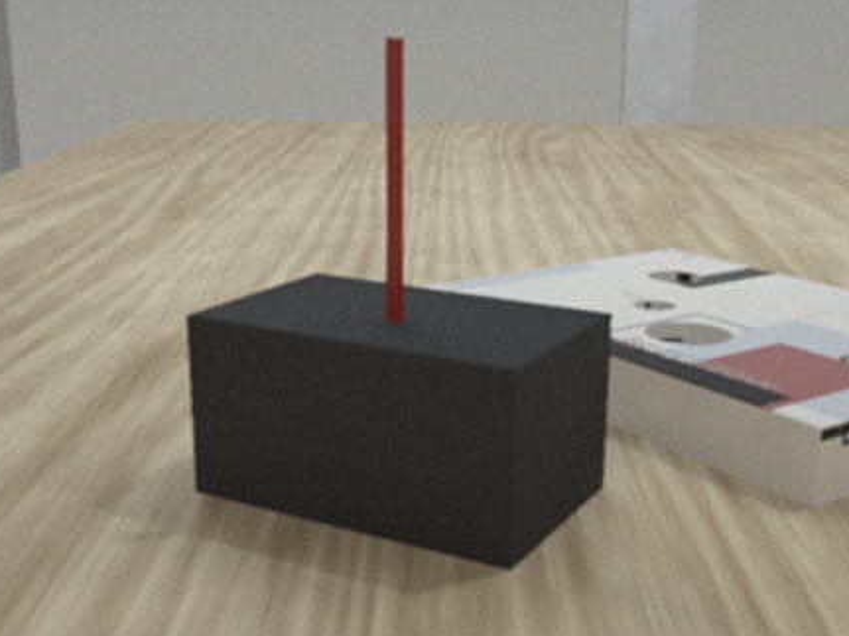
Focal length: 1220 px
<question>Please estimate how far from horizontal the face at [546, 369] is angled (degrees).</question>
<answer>90</answer>
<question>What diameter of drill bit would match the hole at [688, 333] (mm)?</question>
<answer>28</answer>
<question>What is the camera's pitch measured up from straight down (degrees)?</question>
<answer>75</answer>
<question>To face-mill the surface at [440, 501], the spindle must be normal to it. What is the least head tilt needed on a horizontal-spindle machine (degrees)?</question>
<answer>0</answer>
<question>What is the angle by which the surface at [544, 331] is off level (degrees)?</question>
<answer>0</answer>
